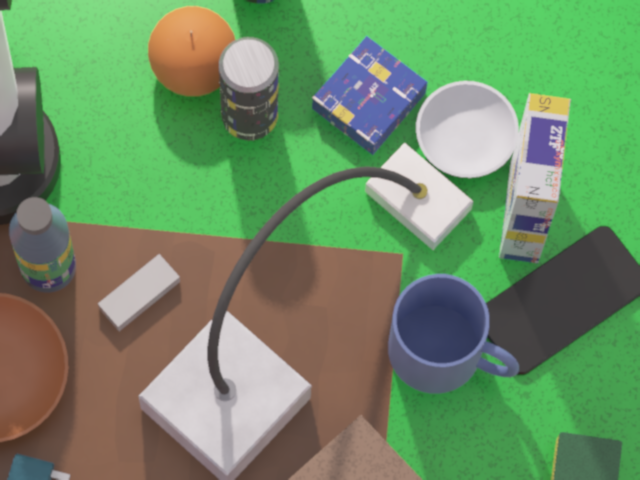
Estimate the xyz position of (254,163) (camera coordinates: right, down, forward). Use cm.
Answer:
(-6.1, -7.1, 247.3)

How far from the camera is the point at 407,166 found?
2446mm

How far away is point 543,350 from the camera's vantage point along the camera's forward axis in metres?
2.42

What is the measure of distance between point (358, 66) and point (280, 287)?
0.22 meters

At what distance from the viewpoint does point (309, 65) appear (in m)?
2.50

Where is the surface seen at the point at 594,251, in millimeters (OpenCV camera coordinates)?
(253, 11, 2445)

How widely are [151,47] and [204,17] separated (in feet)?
0.18

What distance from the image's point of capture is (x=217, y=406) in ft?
7.71

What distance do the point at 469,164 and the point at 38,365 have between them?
0.44m

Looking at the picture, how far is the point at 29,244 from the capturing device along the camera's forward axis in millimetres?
2317

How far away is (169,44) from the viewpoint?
7.974 feet

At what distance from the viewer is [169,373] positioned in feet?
7.74

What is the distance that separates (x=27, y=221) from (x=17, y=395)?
19.0 centimetres

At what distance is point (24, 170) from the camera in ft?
7.71
